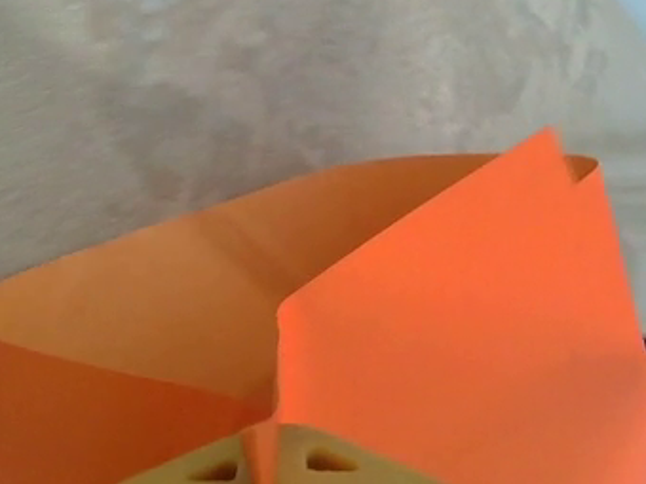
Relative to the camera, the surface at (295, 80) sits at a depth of 193mm.
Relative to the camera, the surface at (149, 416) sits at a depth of 103mm.
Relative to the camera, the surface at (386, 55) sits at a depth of 234mm.
